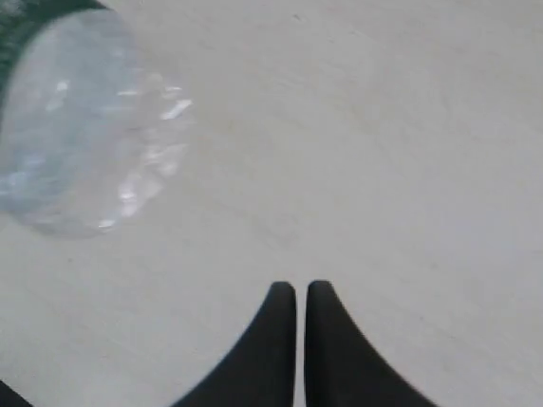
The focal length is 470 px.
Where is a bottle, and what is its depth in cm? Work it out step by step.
Location: (93, 120)
Edge pixels: (96, 1), (96, 233)
Span in the image = 233 - 1 = 232 px
Physical span: about 15.2 cm
Depth = focal length * physical span / span in the image = 470 * 15.2 / 232 = 30.8 cm
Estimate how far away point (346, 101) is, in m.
0.267
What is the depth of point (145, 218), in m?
0.312
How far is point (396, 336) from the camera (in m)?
0.280
